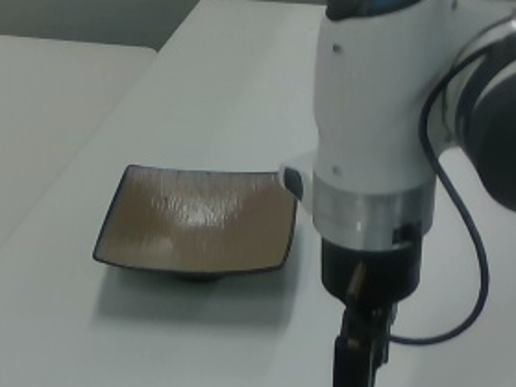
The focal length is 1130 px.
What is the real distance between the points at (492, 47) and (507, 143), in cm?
8.3
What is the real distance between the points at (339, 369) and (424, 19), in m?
0.264
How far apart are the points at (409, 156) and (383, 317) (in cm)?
15.0
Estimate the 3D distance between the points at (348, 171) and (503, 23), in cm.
13.9
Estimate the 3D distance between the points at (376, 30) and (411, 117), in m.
0.065
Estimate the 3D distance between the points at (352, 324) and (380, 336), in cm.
2.8
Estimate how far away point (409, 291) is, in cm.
84.3
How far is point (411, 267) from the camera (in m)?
0.831
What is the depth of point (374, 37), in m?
0.715
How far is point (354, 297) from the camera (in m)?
0.840
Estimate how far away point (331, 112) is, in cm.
75.8
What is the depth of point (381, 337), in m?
0.866
